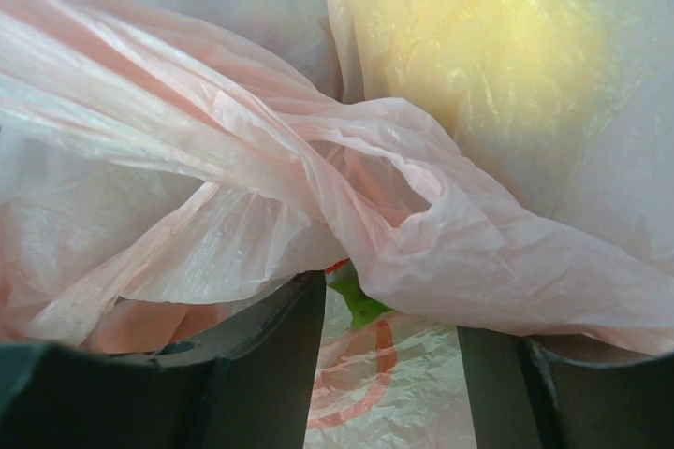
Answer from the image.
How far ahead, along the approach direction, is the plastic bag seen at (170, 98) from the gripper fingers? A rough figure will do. 2 centimetres
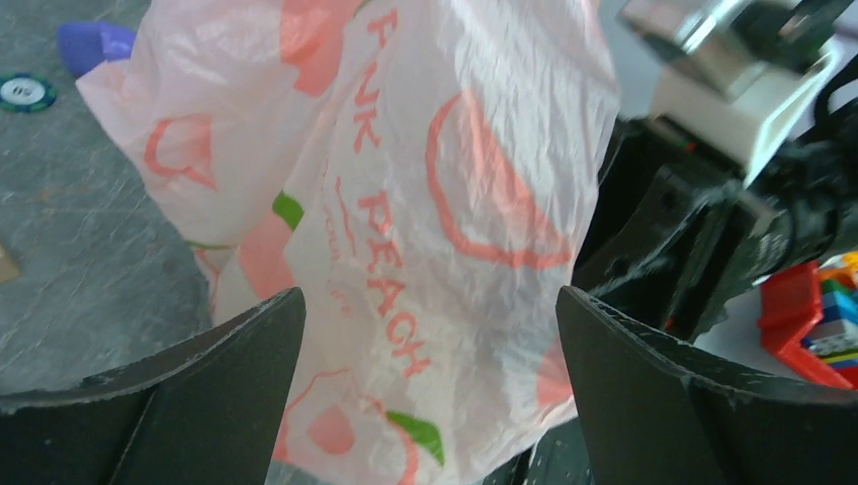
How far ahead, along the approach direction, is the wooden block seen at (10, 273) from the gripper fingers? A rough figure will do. 9 centimetres
